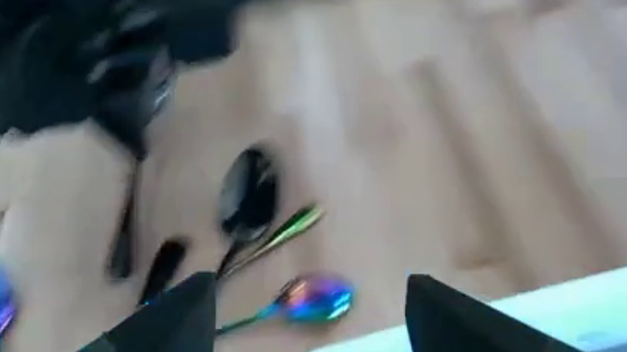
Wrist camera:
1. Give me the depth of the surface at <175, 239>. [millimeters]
326 millimeters
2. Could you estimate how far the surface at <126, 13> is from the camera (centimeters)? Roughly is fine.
26 centimeters
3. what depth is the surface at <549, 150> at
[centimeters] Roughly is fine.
33 centimeters
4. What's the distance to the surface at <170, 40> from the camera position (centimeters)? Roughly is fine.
26 centimeters
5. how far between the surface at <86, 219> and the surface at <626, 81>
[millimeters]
388 millimeters
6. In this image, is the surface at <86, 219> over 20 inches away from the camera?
no
